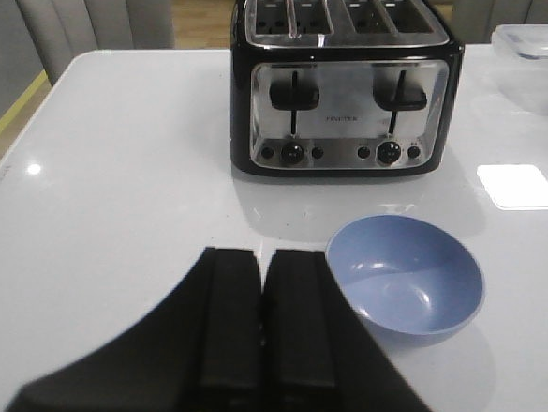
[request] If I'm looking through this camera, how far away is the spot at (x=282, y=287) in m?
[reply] 0.100
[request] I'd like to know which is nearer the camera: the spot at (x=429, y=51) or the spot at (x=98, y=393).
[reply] spot at (x=98, y=393)
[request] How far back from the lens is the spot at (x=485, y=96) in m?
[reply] 0.748
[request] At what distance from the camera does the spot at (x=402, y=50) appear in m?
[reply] 0.472
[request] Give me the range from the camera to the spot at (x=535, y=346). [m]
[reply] 0.417
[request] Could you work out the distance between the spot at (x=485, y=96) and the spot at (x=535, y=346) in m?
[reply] 0.461
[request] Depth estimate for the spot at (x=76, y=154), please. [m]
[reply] 0.623
